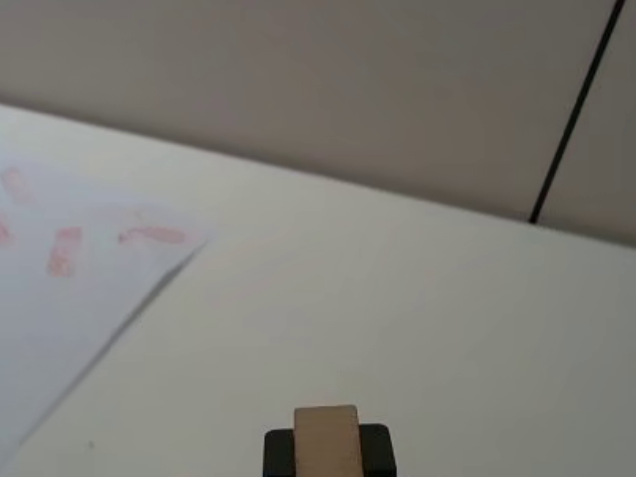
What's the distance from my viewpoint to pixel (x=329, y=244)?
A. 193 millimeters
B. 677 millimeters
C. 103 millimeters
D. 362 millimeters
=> D. 362 millimeters
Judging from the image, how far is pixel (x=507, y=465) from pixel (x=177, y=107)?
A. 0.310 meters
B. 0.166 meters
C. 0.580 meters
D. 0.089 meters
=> A. 0.310 meters
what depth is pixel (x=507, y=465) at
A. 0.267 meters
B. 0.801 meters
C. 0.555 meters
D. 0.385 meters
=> A. 0.267 meters
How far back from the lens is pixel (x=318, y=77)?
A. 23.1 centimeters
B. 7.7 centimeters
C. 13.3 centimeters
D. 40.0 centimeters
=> D. 40.0 centimeters
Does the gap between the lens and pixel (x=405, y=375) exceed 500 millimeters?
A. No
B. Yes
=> A. No
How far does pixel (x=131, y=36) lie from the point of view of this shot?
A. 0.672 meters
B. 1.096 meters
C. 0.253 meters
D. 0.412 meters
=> D. 0.412 meters
